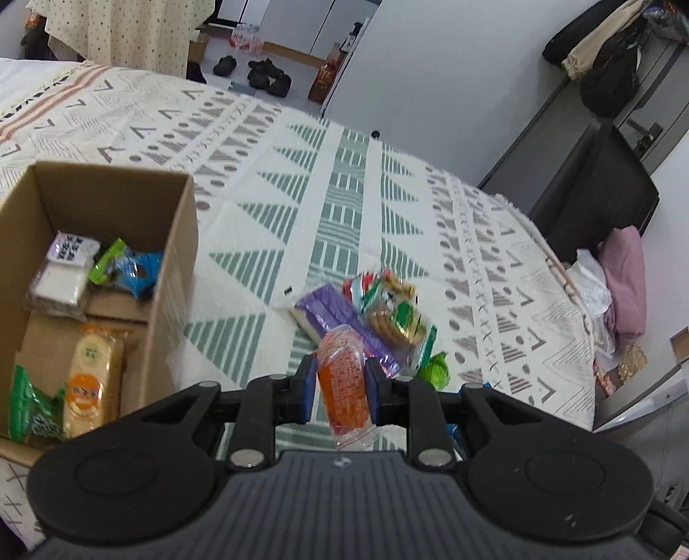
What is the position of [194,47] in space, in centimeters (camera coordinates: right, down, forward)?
(-87.9, -143.5, 136.5)

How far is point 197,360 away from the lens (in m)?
0.23

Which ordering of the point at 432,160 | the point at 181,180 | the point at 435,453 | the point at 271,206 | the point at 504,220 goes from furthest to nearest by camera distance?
the point at 432,160 → the point at 504,220 → the point at 271,206 → the point at 181,180 → the point at 435,453

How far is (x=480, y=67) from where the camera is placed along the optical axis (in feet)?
3.77

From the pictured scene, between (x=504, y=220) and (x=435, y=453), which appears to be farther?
(x=504, y=220)

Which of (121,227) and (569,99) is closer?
(121,227)

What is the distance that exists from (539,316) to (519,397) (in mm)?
184

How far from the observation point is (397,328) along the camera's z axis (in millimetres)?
270

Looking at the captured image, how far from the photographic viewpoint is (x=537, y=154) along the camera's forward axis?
123.5 cm

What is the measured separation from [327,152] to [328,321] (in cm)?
34.0

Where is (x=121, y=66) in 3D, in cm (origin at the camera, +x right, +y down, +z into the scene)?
(-58.4, -58.6, 54.1)

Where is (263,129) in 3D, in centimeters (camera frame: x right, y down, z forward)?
(-13.0, -26.4, 47.7)

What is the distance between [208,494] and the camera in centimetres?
4.6

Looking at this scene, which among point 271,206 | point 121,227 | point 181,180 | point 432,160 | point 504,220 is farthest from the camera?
point 432,160

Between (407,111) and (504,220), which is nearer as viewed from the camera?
(504,220)

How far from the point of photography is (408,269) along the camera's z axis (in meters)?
0.40

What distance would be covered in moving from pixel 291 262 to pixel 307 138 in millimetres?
291

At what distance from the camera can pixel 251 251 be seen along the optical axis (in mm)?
316

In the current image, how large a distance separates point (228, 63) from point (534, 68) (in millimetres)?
1710

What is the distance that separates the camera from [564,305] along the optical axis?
456mm

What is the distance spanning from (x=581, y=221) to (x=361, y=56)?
124.3cm

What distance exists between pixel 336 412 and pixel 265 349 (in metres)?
0.15

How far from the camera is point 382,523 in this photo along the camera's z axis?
4.3 centimetres
